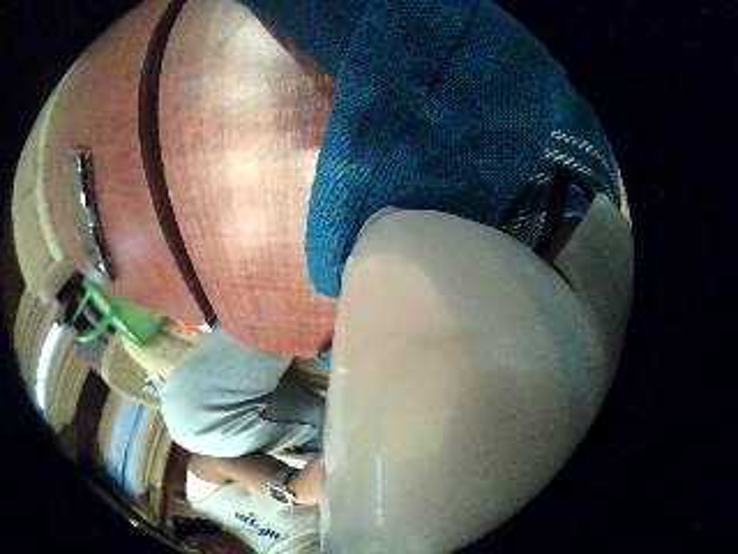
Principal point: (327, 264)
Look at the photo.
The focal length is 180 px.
Find the depth of the point at (213, 317).
(a) 0.087 m (b) 0.169 m
Answer: b
